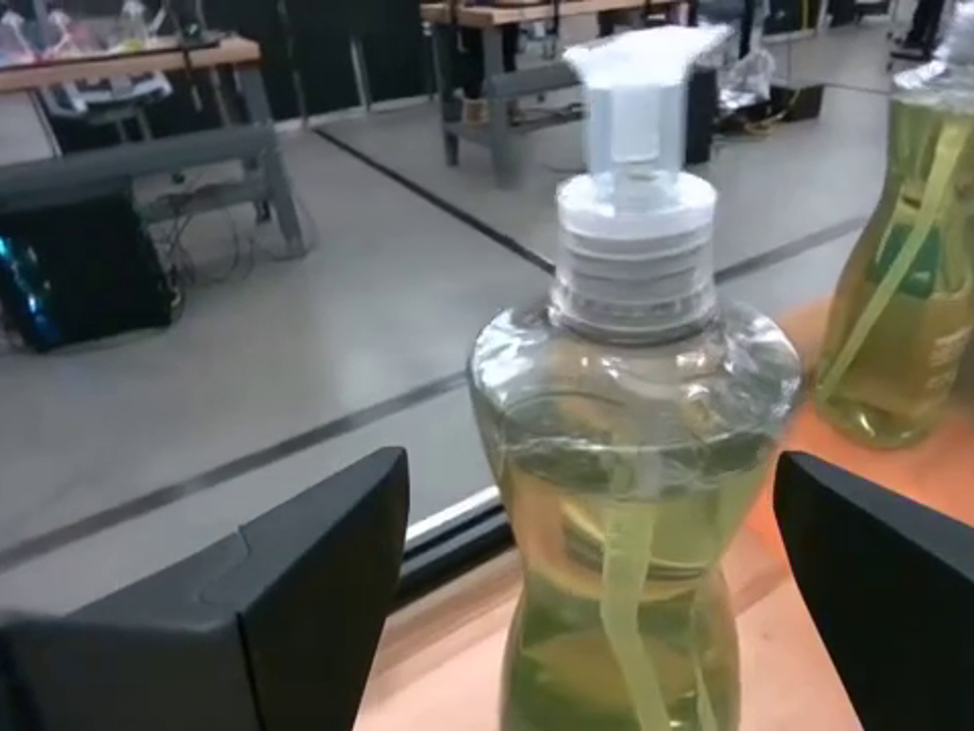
Right now, the bottle at (x=636, y=376) is 2.1 centimetres from the gripper tips.
